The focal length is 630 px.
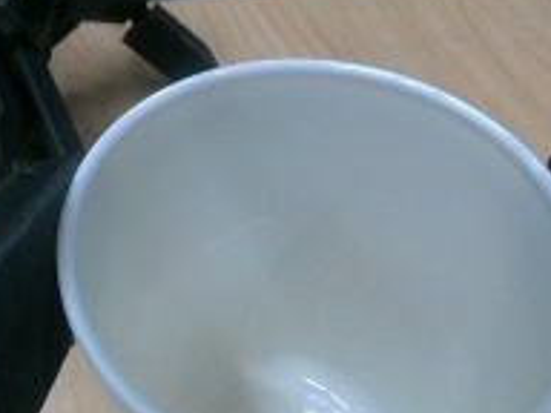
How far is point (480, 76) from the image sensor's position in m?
0.321

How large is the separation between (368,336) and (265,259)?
0.029 metres

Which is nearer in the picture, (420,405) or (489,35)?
(420,405)

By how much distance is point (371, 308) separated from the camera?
0.442ft

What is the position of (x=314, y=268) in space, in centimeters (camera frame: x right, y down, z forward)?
(0.8, 1.3, 13.5)

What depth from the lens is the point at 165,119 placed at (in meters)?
0.094

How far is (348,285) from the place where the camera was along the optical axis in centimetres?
13.5

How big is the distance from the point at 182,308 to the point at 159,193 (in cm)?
3.2

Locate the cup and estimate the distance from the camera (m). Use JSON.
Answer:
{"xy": [317, 253], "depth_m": 0.133}

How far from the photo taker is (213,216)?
0.389 ft

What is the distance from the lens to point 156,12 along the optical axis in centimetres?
27.0

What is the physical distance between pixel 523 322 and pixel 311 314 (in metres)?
0.059

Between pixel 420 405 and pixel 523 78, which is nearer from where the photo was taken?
pixel 420 405

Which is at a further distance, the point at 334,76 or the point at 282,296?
the point at 282,296

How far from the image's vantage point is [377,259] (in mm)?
127

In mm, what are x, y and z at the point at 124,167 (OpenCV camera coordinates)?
(-23, -6, 92)

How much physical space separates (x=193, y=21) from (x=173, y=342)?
25.1 cm

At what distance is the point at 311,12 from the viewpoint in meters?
0.352
